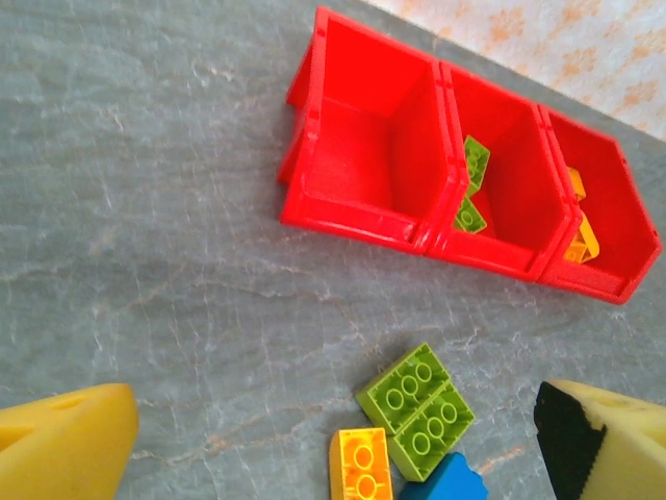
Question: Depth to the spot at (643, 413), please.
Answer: 72 millimetres

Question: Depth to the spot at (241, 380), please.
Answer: 259 millimetres

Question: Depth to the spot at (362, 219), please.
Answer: 303 millimetres

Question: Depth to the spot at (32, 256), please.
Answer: 241 millimetres

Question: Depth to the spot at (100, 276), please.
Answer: 251 millimetres

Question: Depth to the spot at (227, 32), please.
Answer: 390 millimetres

